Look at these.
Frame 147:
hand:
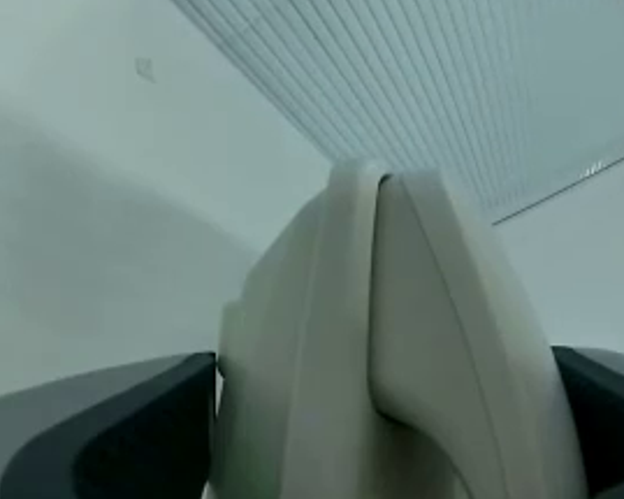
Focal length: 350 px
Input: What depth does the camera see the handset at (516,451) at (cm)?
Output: About 6.5 centimeters from the camera.
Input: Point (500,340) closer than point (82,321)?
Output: Yes
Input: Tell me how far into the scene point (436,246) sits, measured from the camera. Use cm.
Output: Approximately 9.3 centimeters.
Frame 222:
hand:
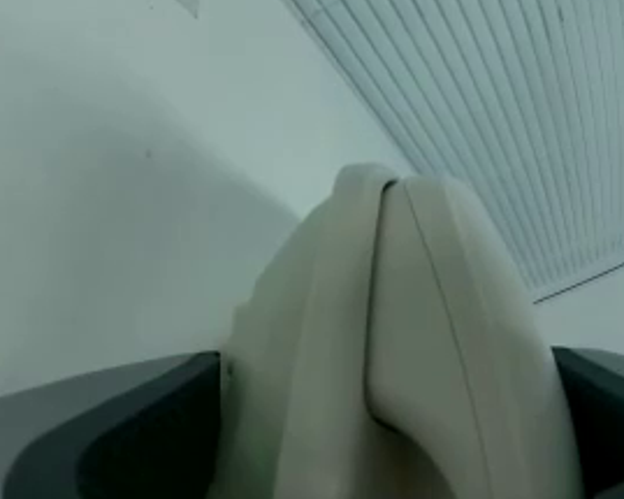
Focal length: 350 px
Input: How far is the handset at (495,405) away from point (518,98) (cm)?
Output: Estimated: 48.2 centimeters.
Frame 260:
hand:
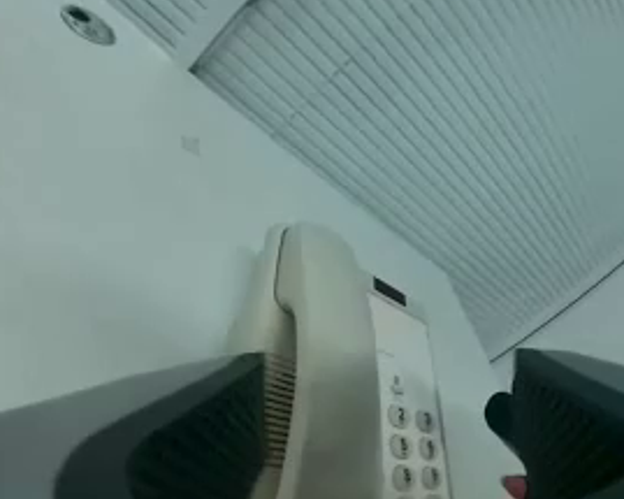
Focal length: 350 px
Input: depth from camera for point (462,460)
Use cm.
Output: Point (462,460) sits about 32.0 centimeters away.
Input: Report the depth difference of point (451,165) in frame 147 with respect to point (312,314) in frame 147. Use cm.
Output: Around 68.0 centimeters deeper.
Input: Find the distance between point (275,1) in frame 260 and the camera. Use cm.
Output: Maybe 40.7 centimeters.
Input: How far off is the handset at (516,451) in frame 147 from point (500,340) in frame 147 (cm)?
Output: I'd say 2.6 centimeters.
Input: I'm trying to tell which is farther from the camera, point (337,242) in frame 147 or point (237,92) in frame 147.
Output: I'd go with point (237,92) in frame 147.
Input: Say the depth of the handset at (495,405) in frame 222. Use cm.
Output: 7.1 centimeters, roughly.
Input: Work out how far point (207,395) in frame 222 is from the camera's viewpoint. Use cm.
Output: Its depth is about 11.7 centimeters.
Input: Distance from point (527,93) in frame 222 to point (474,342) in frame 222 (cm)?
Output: About 47.4 centimeters apart.
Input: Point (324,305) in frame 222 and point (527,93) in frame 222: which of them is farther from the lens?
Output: Point (527,93) in frame 222 is the more distant one.
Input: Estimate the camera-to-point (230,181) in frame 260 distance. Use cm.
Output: Maybe 36.7 centimeters.
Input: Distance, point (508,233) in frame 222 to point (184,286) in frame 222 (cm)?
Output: Looks like 68.9 centimeters.
